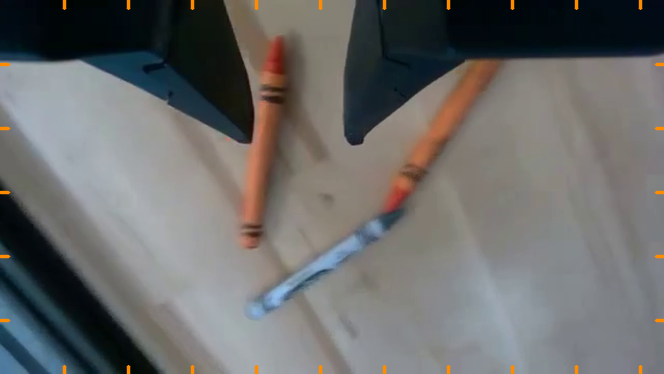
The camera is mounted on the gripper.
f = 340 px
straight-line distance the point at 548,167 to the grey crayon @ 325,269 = 11.2 cm
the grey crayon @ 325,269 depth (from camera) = 16.1 cm
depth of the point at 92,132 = 14.7 cm
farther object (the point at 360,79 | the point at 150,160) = the point at 150,160
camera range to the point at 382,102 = 7.3 cm
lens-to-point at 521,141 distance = 14.6 cm
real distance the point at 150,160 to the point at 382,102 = 11.9 cm
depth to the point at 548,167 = 15.0 cm
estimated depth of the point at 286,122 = 14.5 cm
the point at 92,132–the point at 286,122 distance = 8.6 cm
